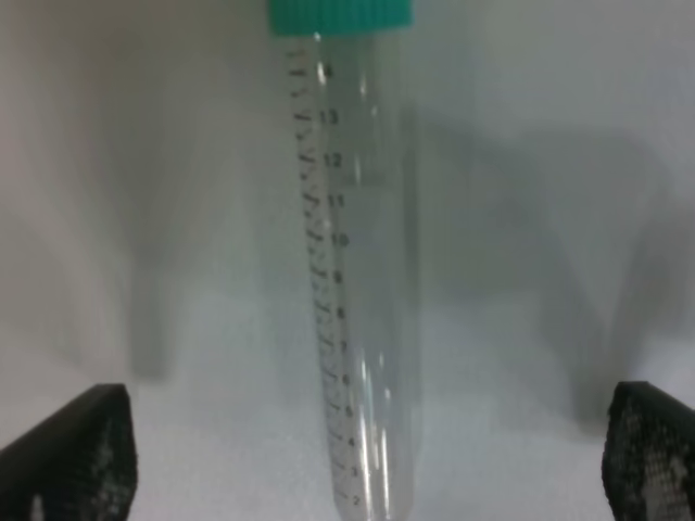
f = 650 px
(1) Depth reading at the teal screw cap at (x=341, y=15)?
Solution: 9.1 cm
(2) Quick check: how far is pixel (x=172, y=367) from the teal screw cap at (x=341, y=15)?
Solution: 7.6 cm
(3) If I drew a straight line from pixel (x=54, y=172) to pixel (x=518, y=383), how long would it be?
Solution: 9.6 cm
(4) Can you tell how far pixel (x=172, y=367) is from the camera?
Solution: 13.2 cm
